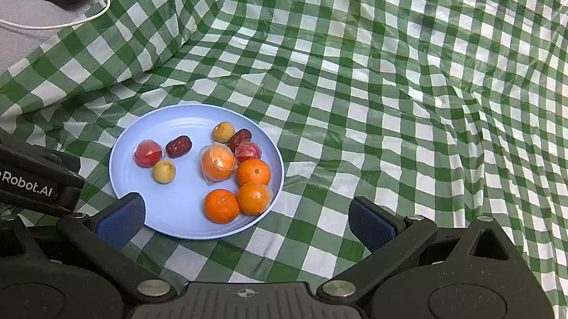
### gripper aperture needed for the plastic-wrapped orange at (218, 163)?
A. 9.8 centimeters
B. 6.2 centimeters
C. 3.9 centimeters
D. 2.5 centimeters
C. 3.9 centimeters

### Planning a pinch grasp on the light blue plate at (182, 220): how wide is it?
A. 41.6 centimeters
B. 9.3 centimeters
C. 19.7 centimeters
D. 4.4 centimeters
C. 19.7 centimeters

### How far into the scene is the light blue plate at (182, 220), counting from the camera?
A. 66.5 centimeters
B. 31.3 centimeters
B. 31.3 centimeters

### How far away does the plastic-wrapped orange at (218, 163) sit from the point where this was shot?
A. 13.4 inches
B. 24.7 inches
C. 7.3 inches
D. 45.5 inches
A. 13.4 inches

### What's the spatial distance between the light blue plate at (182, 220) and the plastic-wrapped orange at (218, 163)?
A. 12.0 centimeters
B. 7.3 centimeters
B. 7.3 centimeters

